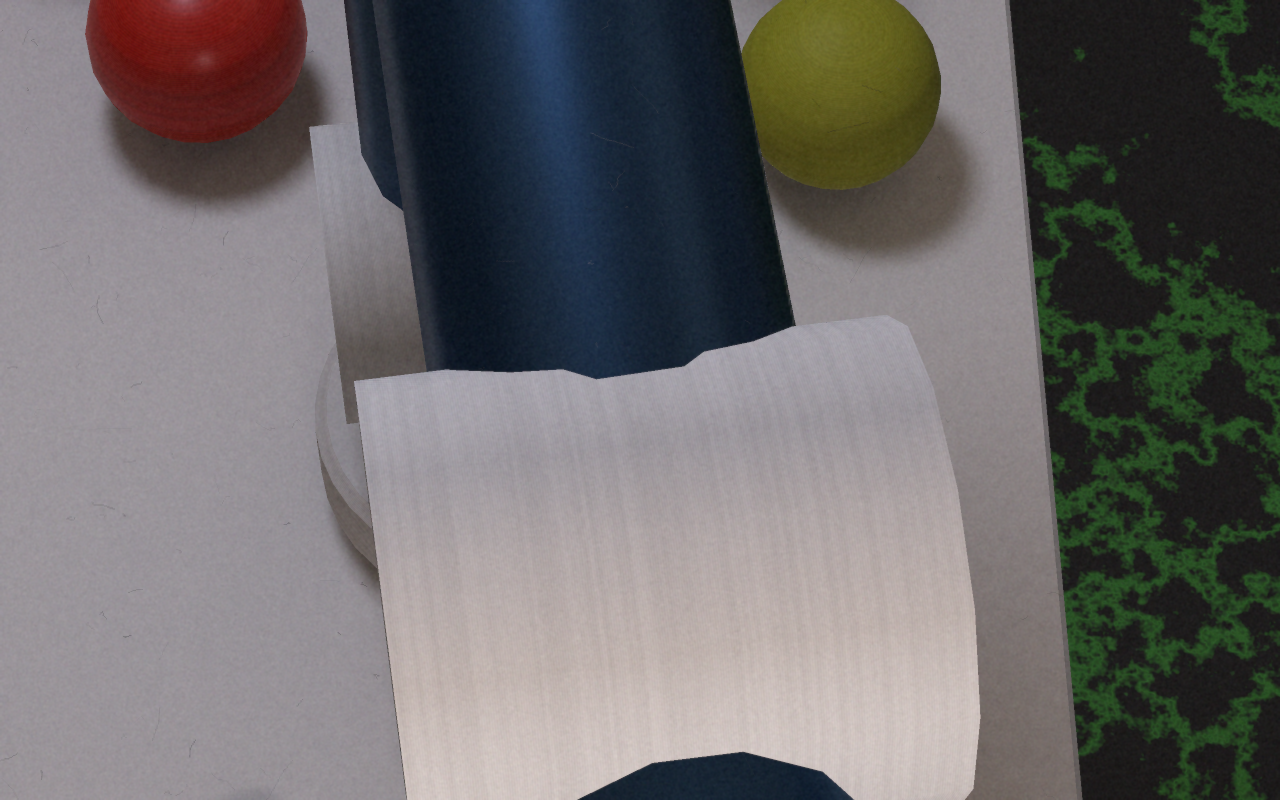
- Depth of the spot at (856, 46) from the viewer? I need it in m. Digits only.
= 1.021
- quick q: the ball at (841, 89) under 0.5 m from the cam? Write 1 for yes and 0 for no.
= 0
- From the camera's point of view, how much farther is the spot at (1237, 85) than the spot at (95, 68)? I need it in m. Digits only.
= 1.148
